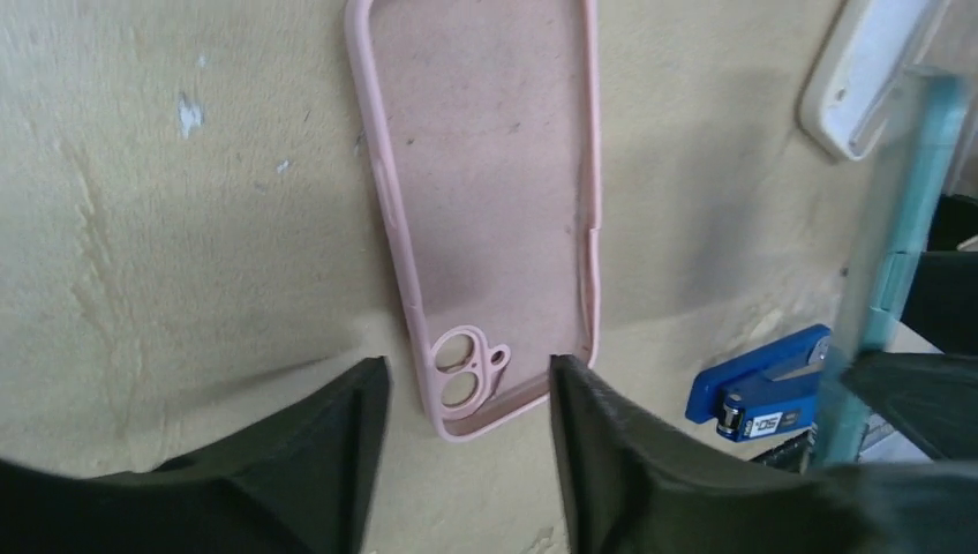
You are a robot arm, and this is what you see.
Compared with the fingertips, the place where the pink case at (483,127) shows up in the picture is higher.
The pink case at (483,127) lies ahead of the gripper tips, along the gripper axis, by 5.8 cm.
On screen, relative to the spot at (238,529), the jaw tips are higher.
